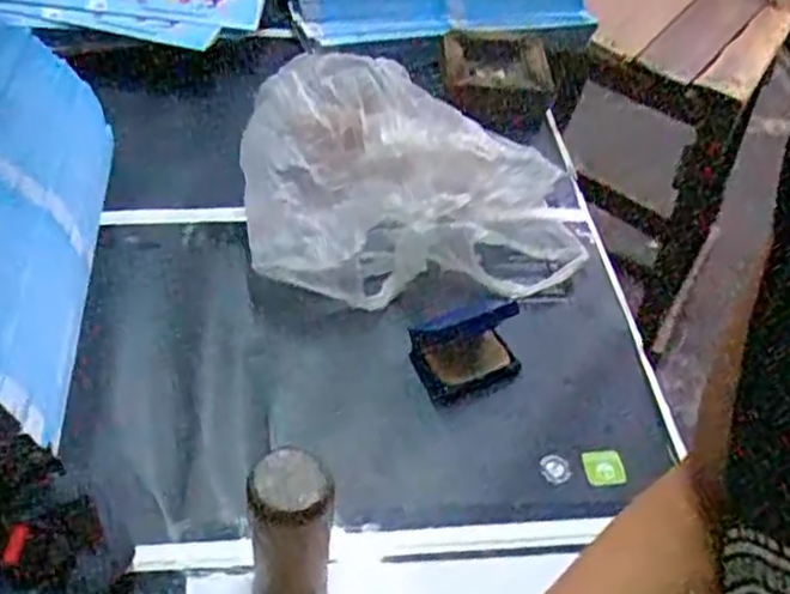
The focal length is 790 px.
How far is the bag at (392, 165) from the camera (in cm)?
62.3
